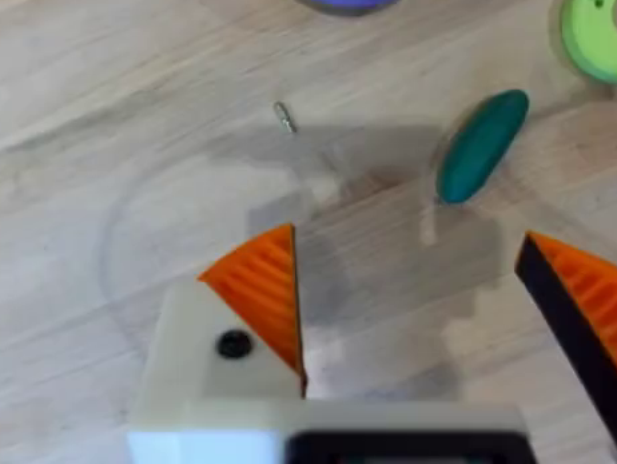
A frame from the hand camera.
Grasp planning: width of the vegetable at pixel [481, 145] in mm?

About 34 millimeters.

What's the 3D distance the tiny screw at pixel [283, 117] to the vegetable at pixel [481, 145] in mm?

About 141 millimeters.

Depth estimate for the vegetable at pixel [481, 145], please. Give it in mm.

About 329 millimeters.

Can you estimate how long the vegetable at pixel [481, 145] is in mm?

About 90 millimeters.

